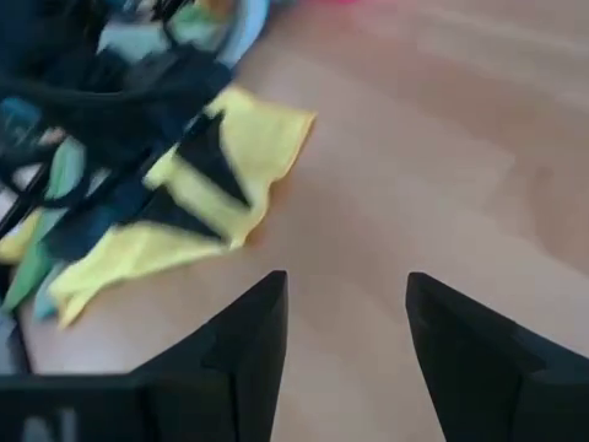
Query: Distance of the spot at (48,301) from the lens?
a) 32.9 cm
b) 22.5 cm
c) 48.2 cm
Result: c
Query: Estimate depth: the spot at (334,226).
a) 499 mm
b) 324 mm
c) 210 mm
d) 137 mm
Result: b
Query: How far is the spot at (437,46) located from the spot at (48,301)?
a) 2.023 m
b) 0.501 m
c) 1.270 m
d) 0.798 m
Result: b
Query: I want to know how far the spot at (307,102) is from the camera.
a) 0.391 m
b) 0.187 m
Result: a
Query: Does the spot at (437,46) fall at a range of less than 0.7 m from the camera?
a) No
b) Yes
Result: b
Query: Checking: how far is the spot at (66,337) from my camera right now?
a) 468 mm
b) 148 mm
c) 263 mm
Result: a
